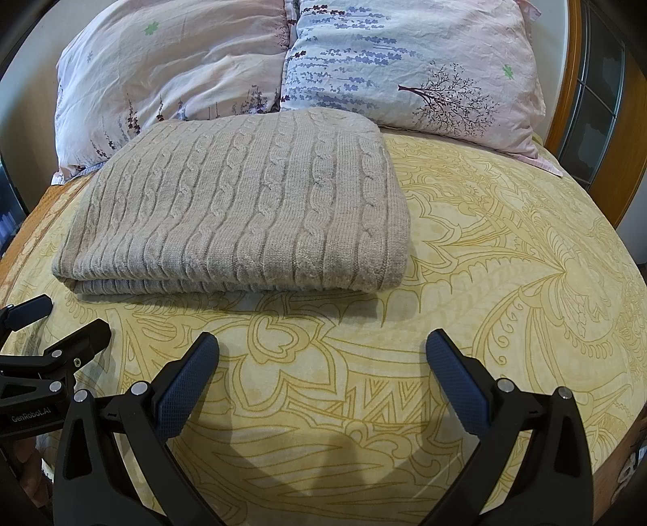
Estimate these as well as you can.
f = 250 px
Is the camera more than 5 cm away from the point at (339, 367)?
Yep
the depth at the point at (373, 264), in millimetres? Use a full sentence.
The z-distance from the camera to the point at (373, 264) is 98 mm.
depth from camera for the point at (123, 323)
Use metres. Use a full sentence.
Measured from the camera, the point at (123, 323) is 0.116 m away.
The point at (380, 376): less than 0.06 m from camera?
Nope
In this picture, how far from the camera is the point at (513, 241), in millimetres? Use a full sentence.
The camera is separated from the point at (513, 241) by 160 mm.
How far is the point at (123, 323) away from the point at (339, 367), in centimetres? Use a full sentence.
The estimated distance from the point at (339, 367) to the point at (123, 323) is 13.3 cm.
